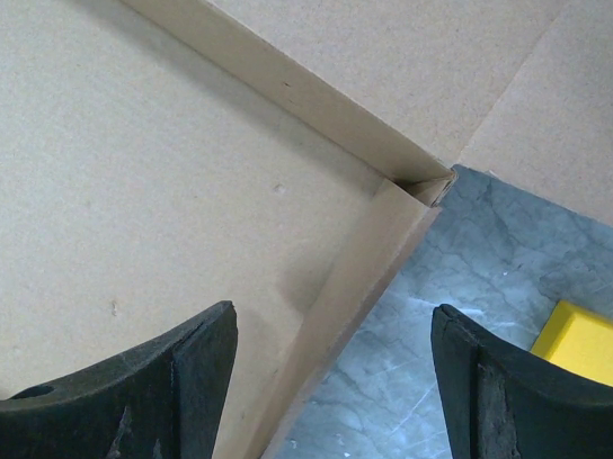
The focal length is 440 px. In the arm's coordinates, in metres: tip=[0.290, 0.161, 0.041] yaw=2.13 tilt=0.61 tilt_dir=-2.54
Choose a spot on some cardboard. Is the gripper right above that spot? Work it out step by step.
Cardboard: pixel (156, 192)
Spot straight below the gripper: (341, 307)
Error right in the image: about -0.073 m
Error up in the image: about 0.035 m
Image right, in the arm's axes = (cos(yaw), sin(yaw)) = (cos(2.13), sin(2.13)) = (-0.531, 0.848)
Image up, in the arm's axes = (-sin(yaw), cos(yaw)) = (-0.848, -0.531)
Move = error right * image right + error up * image up = -0.073 * (-0.531, 0.848) + 0.035 * (-0.848, -0.531) = (0.009, -0.080) m
New position = tip + move = (0.290, 0.161) + (0.009, -0.080) = (0.299, 0.081) m
Length of the move = sqrt(0.009^2 + (-0.080)^2) = 0.081 m
Lined up (within 0.02 m)? 0.081 >= 0.02, so no
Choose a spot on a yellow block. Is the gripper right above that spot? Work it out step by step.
Yellow block: pixel (602, 350)
Spot straight below the gripper: (341, 307)
Error right in the image: about 0.100 m
Error up in the image: about -0.025 m
Image right, in the arm's axes = (cos(yaw), sin(yaw)) = (cos(2.13), sin(2.13)) = (-0.531, 0.848)
Image up, in the arm's axes = (-sin(yaw), cos(yaw)) = (-0.848, -0.531)
Move = error right * image right + error up * image up = 0.100 * (-0.531, 0.848) + (-0.025) * (-0.848, -0.531) = (-0.032, 0.098) m
New position = tip + move = (0.290, 0.161) + (-0.032, 0.098) = (0.258, 0.259) m
Length of the move = sqrt((-0.032)^2 + 0.098^2) = 0.103 m
Lined up (within 0.02 m)? 0.103 >= 0.02, so no
